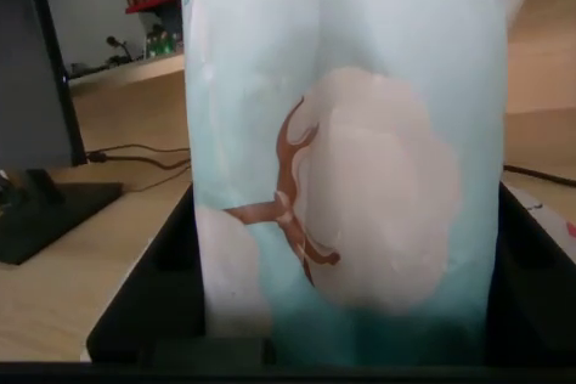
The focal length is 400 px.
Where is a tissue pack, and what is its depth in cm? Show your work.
Position in the image: (344, 153)
Opposite edges: (192, 156), (501, 156)
Size in the image = 501 − 192 = 309 px
Real size ≈ 5.9 cm
Distance from the camera = focal length × real size ÷ size in the image = 400 × 5.9 ÷ 309 = 7.6 cm
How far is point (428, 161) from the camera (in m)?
0.07
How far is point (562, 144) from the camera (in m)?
0.39
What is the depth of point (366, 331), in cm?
7.7
